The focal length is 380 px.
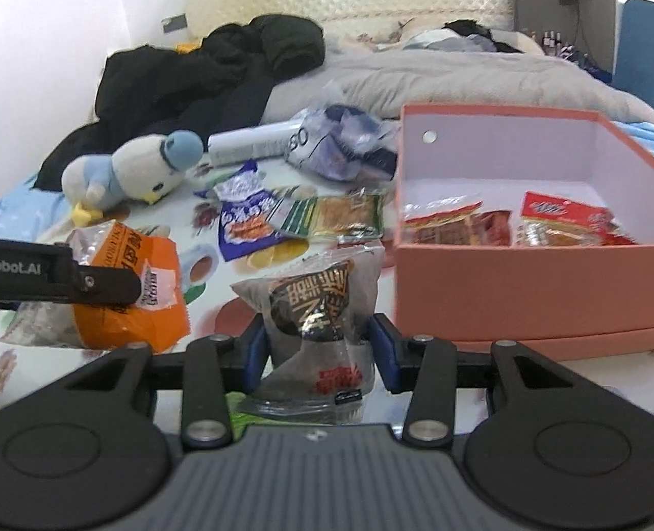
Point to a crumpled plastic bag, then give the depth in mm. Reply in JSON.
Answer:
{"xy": [348, 145], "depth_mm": 507}

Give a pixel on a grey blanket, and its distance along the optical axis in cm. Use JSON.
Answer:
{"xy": [466, 79], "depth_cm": 72.5}

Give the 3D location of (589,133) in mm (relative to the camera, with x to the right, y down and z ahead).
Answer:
(384, -181, 428)

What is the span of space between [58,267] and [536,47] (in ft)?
5.931

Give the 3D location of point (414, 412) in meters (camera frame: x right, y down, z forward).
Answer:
(0.016, 0.028, 0.066)

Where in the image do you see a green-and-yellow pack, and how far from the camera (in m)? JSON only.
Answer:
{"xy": [338, 217], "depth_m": 0.475}

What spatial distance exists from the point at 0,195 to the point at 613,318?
176.1cm

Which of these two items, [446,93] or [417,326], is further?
[446,93]

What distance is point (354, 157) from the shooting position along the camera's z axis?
496 mm

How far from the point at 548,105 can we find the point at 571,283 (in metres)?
0.666

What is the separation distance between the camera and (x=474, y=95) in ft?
2.292

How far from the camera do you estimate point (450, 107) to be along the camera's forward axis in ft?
1.519

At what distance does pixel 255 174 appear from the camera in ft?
1.785

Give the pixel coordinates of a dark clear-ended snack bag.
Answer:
(318, 319)

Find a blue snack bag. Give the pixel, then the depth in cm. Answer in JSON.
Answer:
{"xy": [244, 217], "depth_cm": 49.4}

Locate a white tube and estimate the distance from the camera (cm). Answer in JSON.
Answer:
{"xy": [256, 145], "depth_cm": 63.3}

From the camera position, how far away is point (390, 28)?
1.639 meters

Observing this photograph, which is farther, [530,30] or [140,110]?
[530,30]

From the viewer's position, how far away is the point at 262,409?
4.69 inches

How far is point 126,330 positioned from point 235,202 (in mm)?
368

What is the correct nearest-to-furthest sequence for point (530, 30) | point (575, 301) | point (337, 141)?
point (575, 301), point (337, 141), point (530, 30)

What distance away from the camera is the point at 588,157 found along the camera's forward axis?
1.474ft

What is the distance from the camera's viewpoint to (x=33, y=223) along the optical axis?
58.7cm
